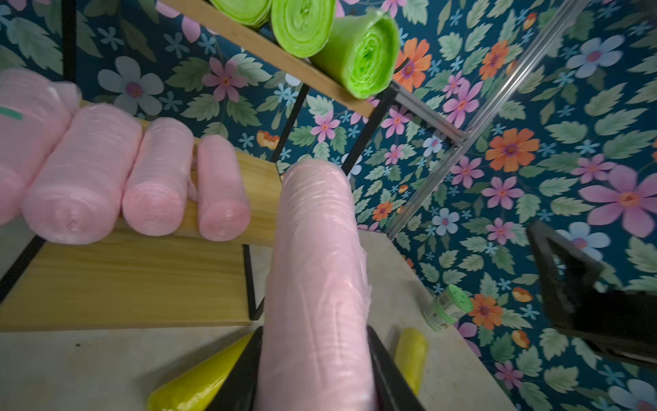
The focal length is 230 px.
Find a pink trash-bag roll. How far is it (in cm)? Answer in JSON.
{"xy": [72, 203], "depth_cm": 14.6}
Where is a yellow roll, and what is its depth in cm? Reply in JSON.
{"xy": [188, 393], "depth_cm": 23.8}
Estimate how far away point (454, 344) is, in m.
0.600
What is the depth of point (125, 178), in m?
0.182
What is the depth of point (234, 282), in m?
0.405
